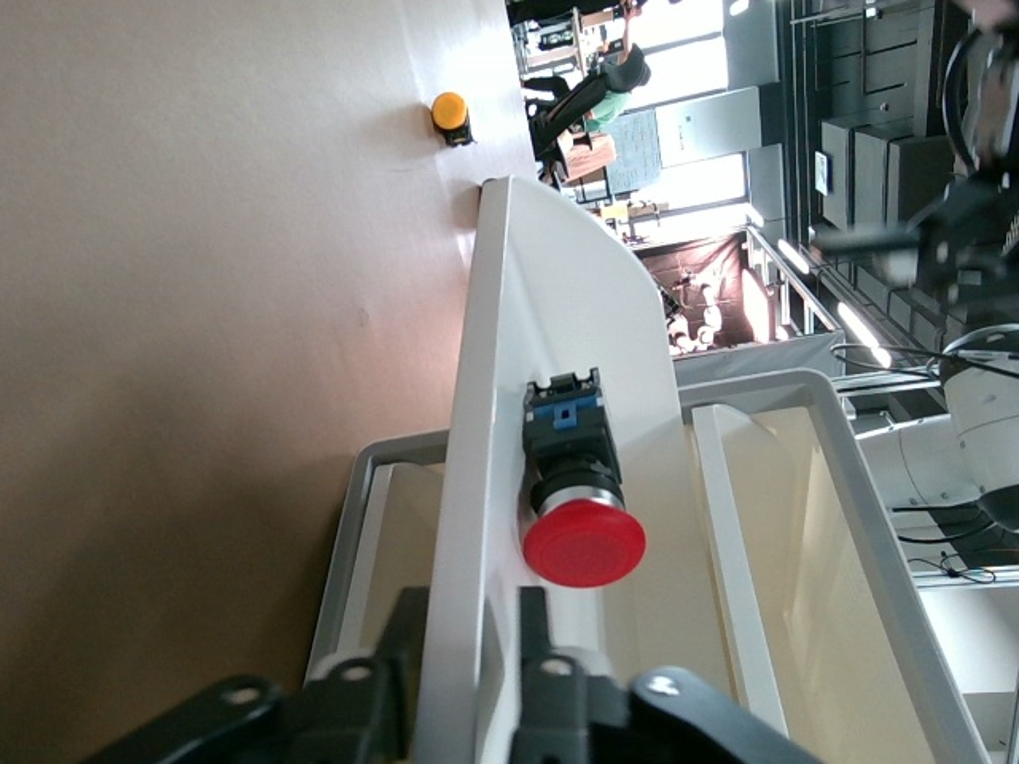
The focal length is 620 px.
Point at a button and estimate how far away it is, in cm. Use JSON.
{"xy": [581, 510], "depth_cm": 19.5}
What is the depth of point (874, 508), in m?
0.283
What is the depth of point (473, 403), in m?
0.179
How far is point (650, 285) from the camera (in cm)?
31.5
